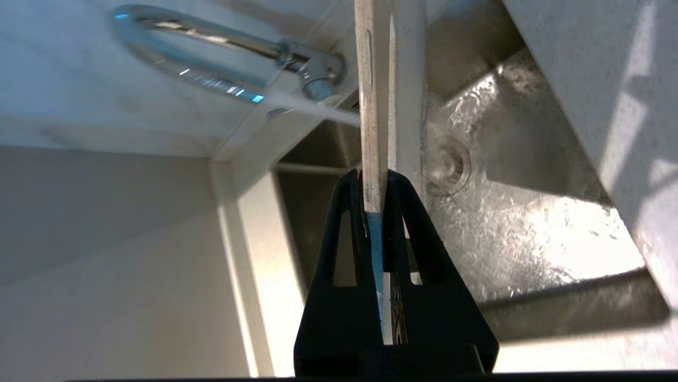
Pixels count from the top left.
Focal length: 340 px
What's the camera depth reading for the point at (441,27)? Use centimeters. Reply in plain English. The depth is 44.8 cm.
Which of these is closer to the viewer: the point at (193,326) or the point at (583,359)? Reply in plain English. The point at (583,359) sits closer.
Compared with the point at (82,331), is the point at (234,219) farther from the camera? Yes.
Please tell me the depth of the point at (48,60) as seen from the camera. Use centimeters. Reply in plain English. It's about 45.5 cm away.
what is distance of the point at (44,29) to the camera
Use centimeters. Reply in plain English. 41.2 cm.
